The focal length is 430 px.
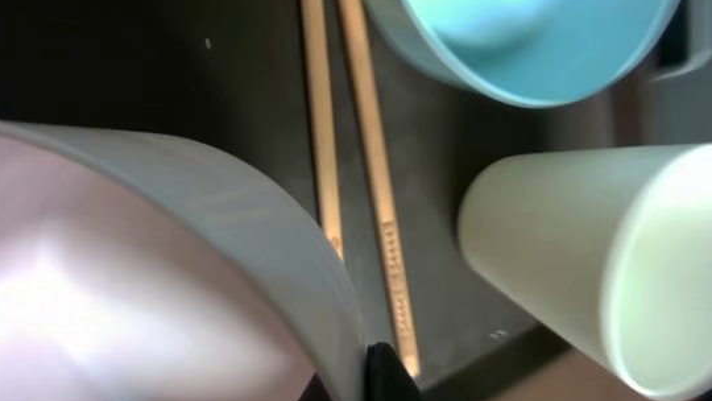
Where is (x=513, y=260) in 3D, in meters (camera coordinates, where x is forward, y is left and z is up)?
(0.152, -0.056, -0.021)

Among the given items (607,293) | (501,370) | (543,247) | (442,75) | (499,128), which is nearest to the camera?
(607,293)

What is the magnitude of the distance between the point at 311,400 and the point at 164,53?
0.389 feet

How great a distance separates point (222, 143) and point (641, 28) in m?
0.150

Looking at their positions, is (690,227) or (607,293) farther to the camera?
(690,227)

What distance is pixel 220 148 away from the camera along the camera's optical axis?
0.148 m

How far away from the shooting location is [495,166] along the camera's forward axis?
0.607ft

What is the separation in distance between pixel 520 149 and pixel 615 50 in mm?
57

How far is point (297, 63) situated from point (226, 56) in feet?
0.080

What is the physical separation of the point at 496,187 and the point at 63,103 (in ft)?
0.497

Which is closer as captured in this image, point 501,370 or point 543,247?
point 543,247

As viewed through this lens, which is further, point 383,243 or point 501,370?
point 501,370

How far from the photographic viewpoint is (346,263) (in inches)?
6.84

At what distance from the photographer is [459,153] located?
0.607 feet

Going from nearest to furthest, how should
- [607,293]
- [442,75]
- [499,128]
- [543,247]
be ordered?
[607,293] → [543,247] → [442,75] → [499,128]

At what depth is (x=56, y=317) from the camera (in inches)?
4.79

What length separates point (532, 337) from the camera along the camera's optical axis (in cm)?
22.0

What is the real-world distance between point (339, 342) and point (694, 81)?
203mm

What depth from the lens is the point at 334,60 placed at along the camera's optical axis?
158 mm

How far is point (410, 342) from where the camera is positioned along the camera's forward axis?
18.8cm

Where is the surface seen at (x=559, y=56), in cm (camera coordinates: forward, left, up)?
(16.1, -7.7, 5.4)

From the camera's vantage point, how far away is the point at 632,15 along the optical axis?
15.2cm

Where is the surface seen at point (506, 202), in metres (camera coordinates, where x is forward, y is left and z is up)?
(0.159, -0.056, -0.001)
